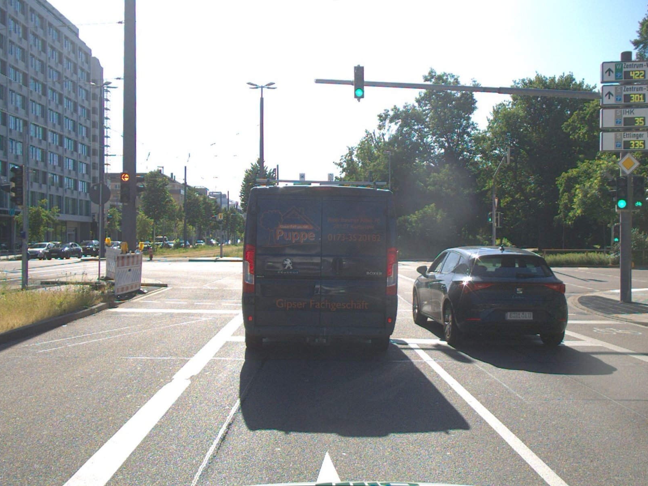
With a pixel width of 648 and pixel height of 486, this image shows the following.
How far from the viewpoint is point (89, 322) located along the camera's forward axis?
39.3 ft

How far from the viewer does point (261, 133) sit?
48.6 m

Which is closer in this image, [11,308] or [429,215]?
[11,308]

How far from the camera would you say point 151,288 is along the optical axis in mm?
19156

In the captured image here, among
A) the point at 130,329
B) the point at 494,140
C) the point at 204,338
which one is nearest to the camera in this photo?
the point at 204,338

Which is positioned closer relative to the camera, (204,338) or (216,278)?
(204,338)

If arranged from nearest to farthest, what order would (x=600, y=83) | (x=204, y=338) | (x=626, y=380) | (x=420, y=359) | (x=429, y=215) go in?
(x=626, y=380) < (x=420, y=359) < (x=204, y=338) < (x=600, y=83) < (x=429, y=215)

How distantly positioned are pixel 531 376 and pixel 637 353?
2.66 meters

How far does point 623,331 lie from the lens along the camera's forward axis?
37.2 feet

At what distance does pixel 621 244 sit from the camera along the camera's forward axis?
120 feet

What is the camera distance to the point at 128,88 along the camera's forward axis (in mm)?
18268

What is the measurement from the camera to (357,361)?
8281mm

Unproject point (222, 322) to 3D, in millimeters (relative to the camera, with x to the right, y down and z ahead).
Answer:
(-1881, 1405, 12148)

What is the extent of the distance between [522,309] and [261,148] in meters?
41.0

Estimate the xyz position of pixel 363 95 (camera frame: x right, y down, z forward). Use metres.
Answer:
(1.05, -3.74, 17.34)

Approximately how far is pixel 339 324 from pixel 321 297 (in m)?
0.42

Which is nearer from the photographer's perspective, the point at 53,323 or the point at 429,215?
the point at 53,323

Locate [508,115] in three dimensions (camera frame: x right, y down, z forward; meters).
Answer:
(19.67, -12.95, 69.51)

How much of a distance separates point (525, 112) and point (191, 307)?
60.7m

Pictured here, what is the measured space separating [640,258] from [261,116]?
27.3 metres

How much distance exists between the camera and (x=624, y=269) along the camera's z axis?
31.2 meters

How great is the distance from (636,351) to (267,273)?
543cm

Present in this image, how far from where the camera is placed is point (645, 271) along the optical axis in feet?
96.4
